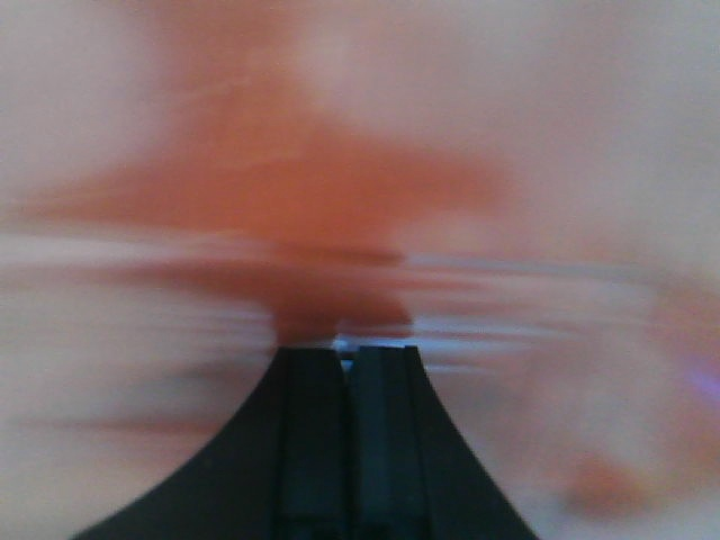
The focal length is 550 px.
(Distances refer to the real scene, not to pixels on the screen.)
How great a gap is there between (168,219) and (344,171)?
0.116 feet

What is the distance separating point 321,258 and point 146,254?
34 mm

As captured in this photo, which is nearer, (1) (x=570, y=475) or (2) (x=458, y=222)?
(2) (x=458, y=222)

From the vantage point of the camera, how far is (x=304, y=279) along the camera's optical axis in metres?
0.113

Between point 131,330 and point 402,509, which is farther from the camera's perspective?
point 131,330

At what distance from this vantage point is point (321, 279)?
0.113m

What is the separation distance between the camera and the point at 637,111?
4.16 inches

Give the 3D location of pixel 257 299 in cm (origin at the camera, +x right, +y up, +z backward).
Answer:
(-1.8, -1.1, -11.3)

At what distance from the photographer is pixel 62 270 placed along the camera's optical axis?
110 mm

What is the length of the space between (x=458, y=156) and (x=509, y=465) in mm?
77

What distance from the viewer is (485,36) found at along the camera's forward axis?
0.097 meters

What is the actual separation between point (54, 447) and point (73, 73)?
0.264 ft

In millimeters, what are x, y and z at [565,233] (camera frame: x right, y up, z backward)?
(45, 3, -115)

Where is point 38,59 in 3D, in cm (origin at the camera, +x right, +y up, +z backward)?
(-5.0, 3.0, -9.1)

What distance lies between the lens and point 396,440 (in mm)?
81

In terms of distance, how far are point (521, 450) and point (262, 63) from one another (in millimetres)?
104

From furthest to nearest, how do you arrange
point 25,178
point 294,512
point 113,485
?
point 113,485, point 25,178, point 294,512

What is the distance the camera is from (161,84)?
97 mm

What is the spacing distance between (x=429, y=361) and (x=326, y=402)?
1.42 inches

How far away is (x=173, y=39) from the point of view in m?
0.092

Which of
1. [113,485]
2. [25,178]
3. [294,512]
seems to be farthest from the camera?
[113,485]

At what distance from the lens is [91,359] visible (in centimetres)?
11.7
